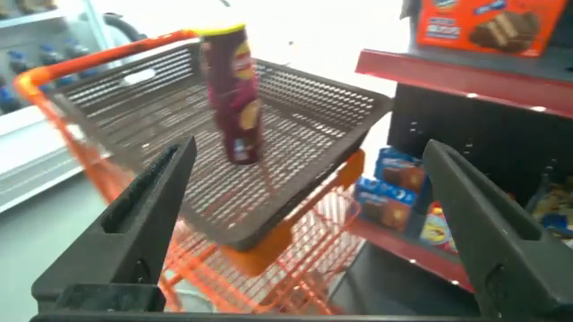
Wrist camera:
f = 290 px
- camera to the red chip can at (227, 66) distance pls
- Roughly 33.7 centimetres.
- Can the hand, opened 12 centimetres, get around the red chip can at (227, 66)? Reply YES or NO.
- YES
